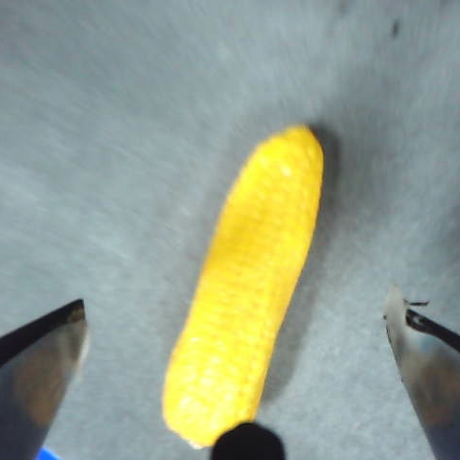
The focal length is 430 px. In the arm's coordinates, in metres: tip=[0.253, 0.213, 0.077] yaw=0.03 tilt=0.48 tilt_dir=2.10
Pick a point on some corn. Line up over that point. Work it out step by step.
Corn: at (219, 359)
Spot straight below the gripper: (260, 300)
Error right in the picture ≈ -0.015 m
Error up in the picture ≈ -0.023 m
Picture right, in the arm's axes = (cos(yaw), sin(yaw)) = (cos(0.03), sin(0.03)) = (1.000, 0.030)
Picture up, in the arm's axes = (-sin(yaw), cos(yaw)) = (-0.030, 1.000)
Move = error right * picture right + error up * picture up = -0.015 * (1.000, 0.030) + (-0.023) * (-0.030, 1.000) = (-0.014, -0.023) m
Goal = tip + move = (0.253, 0.213) + (-0.014, -0.023) = (0.239, 0.190) m
Length of the move = sqrt((-0.014)^2 + (-0.023)^2) = 0.027 m
Lined up already (within 0.02 m)? 0.027 >= 0.02, so no
